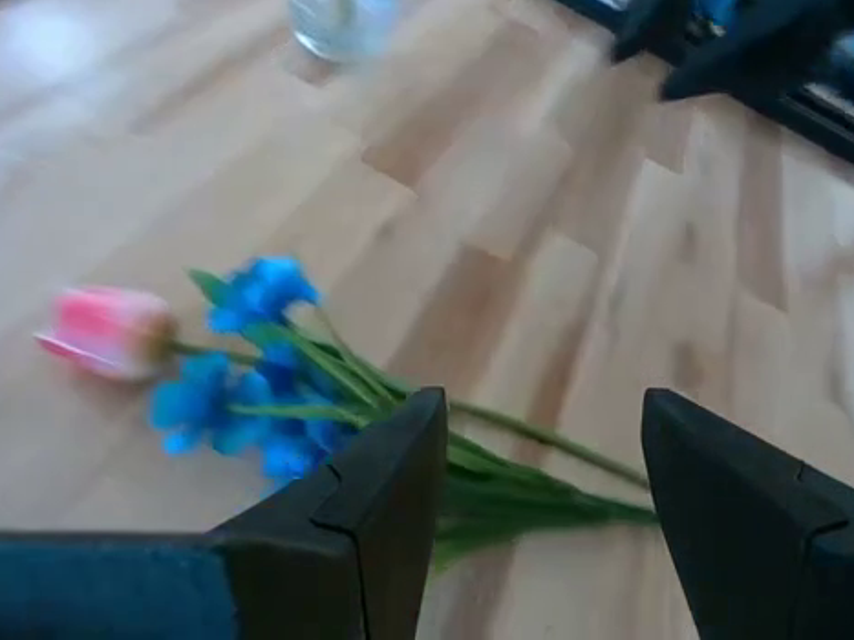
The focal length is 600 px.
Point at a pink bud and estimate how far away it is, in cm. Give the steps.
Position in the image: (114, 330)
Opposite edges: (98, 374), (115, 287)
Size in the image = sqrt((115 - 98)^2 + (374 - 287)^2) = 89 px
True size ≈ 3.3 cm
Depth = focal length * true size / size in the image = 600 * 3.3 / 89 = 22.2 cm
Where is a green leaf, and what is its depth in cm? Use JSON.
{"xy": [211, 284], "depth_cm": 23.2}
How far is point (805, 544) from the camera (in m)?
0.061
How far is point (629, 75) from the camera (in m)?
0.573
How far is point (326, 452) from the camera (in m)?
0.214
